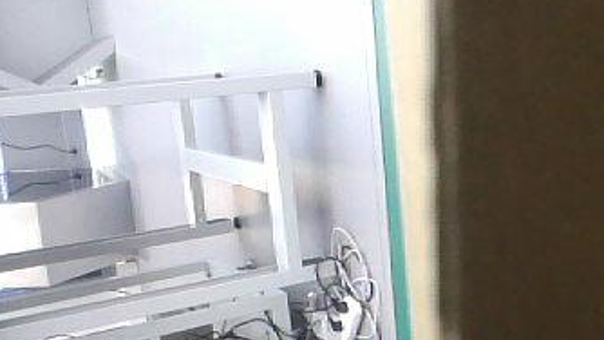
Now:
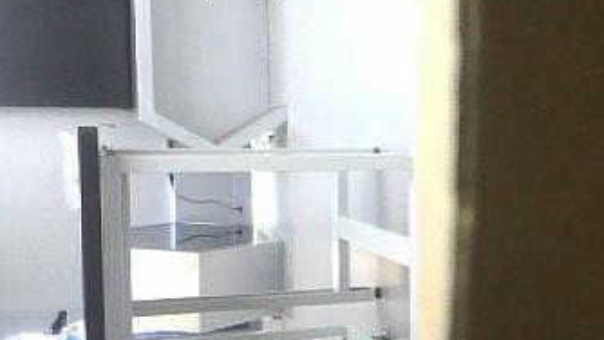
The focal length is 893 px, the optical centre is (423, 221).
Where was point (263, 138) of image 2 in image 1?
[90, 73]
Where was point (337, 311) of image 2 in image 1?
[195, 247]
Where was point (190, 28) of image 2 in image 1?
out of view
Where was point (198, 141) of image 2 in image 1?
[17, 82]
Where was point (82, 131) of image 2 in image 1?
out of view
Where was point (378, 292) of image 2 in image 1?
[238, 222]
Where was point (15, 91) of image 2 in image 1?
out of view
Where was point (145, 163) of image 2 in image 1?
out of view
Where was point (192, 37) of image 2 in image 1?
out of view
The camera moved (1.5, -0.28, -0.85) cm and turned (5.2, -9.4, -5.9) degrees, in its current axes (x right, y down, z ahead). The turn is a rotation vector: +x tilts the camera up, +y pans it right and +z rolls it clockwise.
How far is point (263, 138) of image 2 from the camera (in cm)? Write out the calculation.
Match in image 1: (90, 73)
Lens distortion: small
Corrected for the turn = (90, 73) rotated by (-5.2, 9.4, 5.9) degrees = (263, 136)
Parallax in y = 136 - 138 = -2 px, too small to triangulate
Depth: about 450.5 cm
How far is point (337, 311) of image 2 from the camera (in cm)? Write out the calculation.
Match in image 1: (195, 247)
Lens distortion: small
Corrected for the turn = (195, 247) rotated by (-5.2, 9.4, 5.9) degrees = (340, 311)
Parallax in x = 340 - 337 = 3 px, too small to triangulate
Depth: about 342.4 cm
